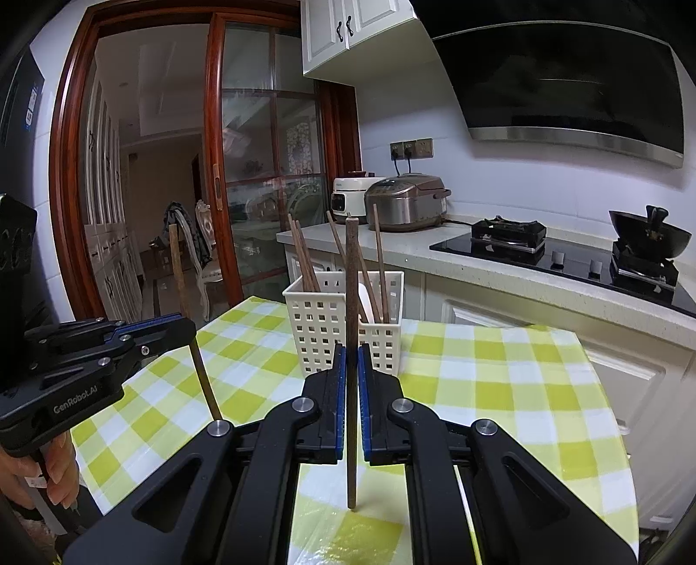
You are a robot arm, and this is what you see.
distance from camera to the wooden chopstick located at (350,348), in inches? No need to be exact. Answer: Approximately 5 in
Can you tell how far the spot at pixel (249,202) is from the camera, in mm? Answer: Approximately 1232 mm
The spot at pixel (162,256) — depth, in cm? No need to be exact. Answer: Approximately 453 cm
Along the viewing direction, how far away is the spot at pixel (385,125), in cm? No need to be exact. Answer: Approximately 125 cm
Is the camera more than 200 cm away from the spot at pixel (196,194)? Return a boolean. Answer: True
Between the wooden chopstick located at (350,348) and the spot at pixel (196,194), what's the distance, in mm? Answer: Approximately 5777 mm
